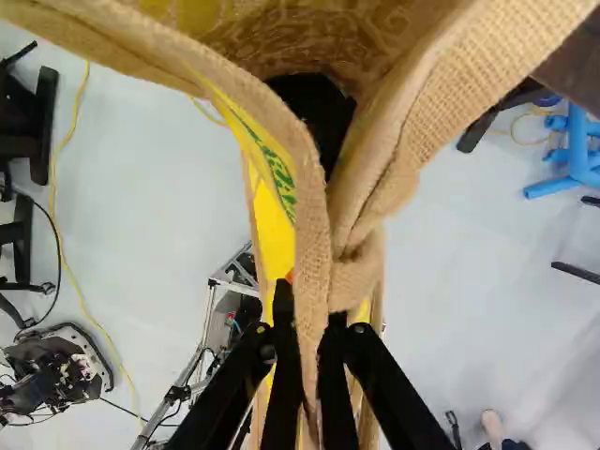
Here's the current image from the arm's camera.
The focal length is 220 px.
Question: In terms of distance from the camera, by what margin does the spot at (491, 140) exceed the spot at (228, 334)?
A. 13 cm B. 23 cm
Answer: B

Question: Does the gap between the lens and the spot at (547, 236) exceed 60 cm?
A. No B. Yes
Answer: B

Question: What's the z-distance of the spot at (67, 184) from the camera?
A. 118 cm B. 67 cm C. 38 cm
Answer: A

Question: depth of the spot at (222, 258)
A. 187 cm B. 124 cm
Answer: B

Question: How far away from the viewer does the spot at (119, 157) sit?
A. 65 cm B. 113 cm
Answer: B

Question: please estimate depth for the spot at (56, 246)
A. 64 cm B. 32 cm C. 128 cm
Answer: C

